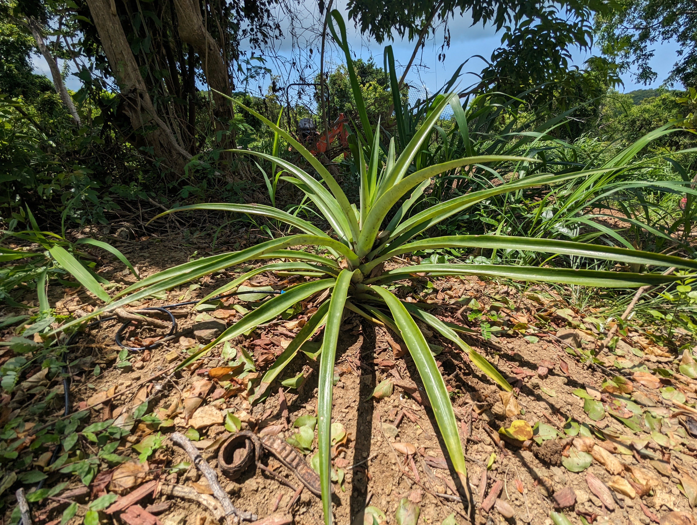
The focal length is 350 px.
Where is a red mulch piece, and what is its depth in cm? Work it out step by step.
Position in the image: (132, 497)
Endpoints: (107, 513), (157, 482)
Size in the image = √((157 − 107)² + (513 − 482)²) = 59 px
True size ≈ 7.0 cm
Depth = focal length × true size ÷ size in the image = 350 × 7.0 ÷ 59 = 41.5 cm
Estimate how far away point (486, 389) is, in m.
0.56
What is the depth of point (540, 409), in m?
0.54
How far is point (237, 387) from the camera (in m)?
0.54
